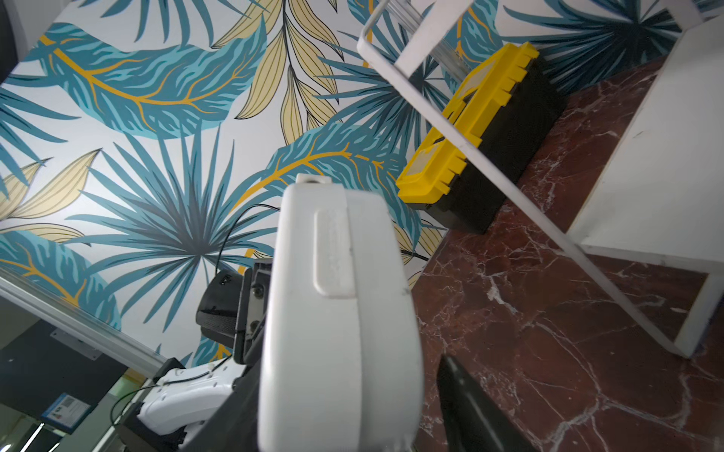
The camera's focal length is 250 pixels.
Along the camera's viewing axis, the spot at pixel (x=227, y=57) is 586mm out.
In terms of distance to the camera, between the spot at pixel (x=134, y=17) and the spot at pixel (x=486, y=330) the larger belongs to the spot at pixel (x=134, y=17).
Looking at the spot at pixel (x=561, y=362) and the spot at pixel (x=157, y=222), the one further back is the spot at pixel (x=157, y=222).
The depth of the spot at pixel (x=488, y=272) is 460mm.
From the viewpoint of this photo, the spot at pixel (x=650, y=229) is 149mm away.
